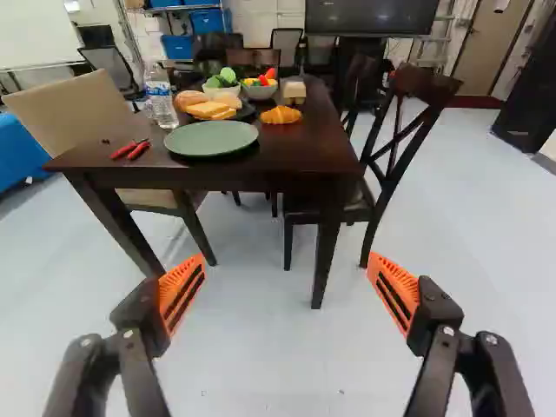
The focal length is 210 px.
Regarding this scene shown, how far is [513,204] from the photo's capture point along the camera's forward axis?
4.726 ft

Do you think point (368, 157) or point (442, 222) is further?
point (442, 222)

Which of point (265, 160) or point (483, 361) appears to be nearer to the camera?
point (483, 361)

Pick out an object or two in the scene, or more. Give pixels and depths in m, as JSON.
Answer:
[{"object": "small pale block", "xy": [294, 91], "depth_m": 0.835}, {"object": "green plate", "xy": [211, 138], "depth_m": 0.591}, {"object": "bottle", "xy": [159, 96], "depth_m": 0.592}, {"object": "dark table", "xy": [294, 160], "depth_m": 0.496}, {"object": "dark wooden chair", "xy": [396, 138], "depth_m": 0.801}, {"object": "croissant", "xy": [281, 115], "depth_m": 0.672}]

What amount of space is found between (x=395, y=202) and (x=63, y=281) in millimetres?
1936

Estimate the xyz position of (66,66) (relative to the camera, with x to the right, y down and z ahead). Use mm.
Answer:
(-3934, -2690, 3520)

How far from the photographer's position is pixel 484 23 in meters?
3.242

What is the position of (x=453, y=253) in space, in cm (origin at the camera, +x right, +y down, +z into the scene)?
(90.9, 19.9, 112.0)

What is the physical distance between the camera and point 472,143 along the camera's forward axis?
7.496 feet

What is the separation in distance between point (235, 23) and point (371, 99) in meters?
2.349

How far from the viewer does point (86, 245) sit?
1.121m

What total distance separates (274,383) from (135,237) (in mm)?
684

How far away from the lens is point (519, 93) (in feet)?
6.765

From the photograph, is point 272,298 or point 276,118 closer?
point 276,118

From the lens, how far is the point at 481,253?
111.4 centimetres

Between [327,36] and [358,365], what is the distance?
346.5 cm

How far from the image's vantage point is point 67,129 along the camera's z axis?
774 millimetres

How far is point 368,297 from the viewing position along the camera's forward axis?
3.100 feet
